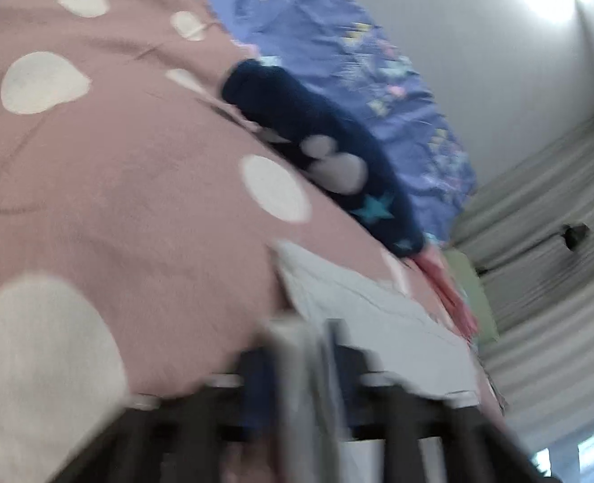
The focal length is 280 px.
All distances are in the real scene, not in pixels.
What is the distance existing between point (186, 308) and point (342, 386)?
2.57 inches

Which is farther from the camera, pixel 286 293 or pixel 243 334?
pixel 286 293

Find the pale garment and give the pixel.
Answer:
[372,317]

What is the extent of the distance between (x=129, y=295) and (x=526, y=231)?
1.79 m

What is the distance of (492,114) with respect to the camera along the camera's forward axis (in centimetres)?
109.4

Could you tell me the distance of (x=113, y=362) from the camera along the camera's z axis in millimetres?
67

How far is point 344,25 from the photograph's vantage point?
0.71 meters

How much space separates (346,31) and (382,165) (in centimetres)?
75.2

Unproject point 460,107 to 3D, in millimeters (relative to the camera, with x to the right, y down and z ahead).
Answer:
(803, -682, 1070)

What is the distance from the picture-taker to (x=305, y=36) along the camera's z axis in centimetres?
70.2

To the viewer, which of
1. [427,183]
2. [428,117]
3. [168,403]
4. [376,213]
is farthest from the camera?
[427,183]

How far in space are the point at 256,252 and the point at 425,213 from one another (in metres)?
1.17

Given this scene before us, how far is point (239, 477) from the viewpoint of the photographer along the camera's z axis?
0.07m

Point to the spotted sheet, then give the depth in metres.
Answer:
[126,169], 0.114 metres

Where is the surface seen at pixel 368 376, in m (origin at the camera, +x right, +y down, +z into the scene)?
(0.023, 0.043, 0.079)

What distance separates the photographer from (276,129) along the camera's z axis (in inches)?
9.99

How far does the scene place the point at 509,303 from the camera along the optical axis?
1091mm

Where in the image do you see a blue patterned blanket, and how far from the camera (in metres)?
(350, 57), 0.774 metres

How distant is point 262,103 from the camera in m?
0.23

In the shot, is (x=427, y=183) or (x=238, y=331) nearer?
(x=238, y=331)
